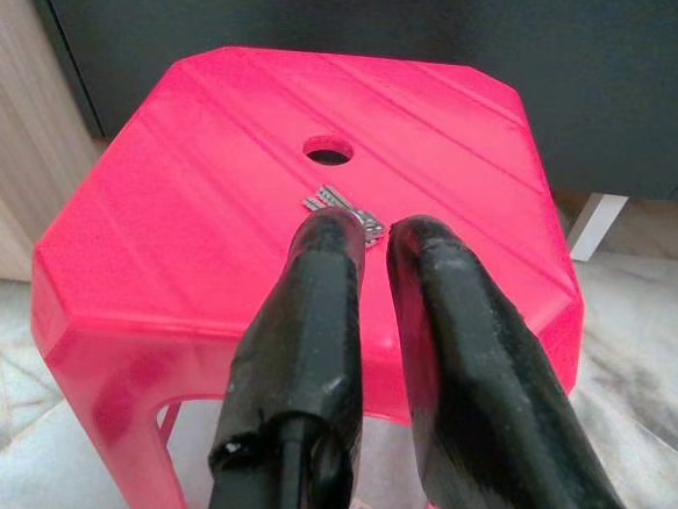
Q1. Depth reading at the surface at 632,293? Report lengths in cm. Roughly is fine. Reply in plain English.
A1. I'd estimate 80 cm.

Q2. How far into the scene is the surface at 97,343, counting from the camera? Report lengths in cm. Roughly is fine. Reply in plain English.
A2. Roughly 21 cm from the viewpoint.

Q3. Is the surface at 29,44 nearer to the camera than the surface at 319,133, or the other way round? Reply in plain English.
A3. The surface at 319,133 is the nearer one.

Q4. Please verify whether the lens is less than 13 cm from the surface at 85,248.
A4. No.

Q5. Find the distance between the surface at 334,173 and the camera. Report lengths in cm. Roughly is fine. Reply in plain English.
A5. Around 26 cm.

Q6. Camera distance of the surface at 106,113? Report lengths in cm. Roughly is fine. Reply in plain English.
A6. 59 cm.

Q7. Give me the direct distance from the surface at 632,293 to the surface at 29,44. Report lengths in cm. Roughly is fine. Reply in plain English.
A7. About 94 cm, straight-line.

